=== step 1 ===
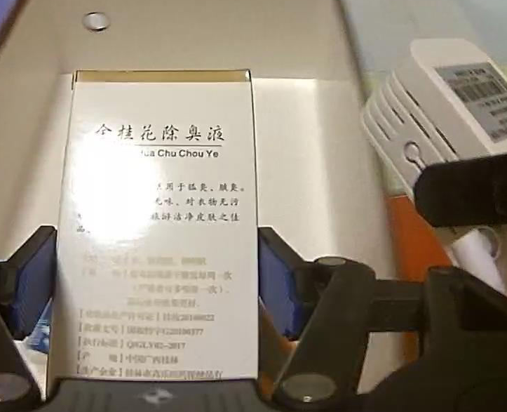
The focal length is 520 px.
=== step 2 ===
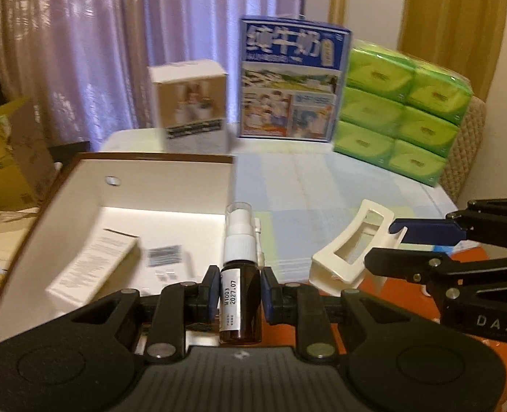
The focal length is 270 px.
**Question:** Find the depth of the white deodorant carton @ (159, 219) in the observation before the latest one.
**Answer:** 14.6 cm from the camera.

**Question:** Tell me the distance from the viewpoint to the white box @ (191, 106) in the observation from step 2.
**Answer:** Approximately 46.1 cm.

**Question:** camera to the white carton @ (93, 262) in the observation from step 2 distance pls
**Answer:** 29.3 cm from the camera.

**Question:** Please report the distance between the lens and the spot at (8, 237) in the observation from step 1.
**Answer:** Its depth is about 35.4 cm.

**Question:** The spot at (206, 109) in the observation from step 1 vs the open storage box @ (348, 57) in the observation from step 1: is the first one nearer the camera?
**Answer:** Yes

